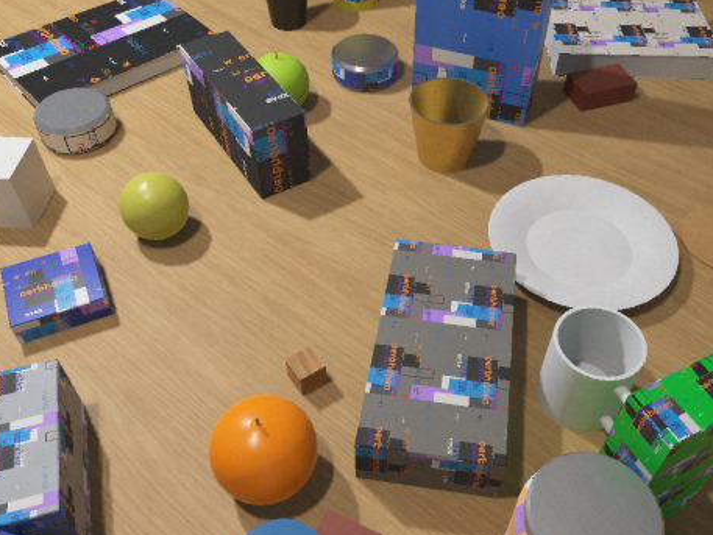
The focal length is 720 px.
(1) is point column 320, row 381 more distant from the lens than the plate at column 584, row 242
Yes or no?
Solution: No
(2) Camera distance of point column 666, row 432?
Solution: 0.395 m
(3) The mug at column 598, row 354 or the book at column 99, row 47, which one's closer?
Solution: The mug
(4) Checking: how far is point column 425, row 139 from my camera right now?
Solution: 0.774 m
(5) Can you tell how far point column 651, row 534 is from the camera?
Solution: 0.391 m
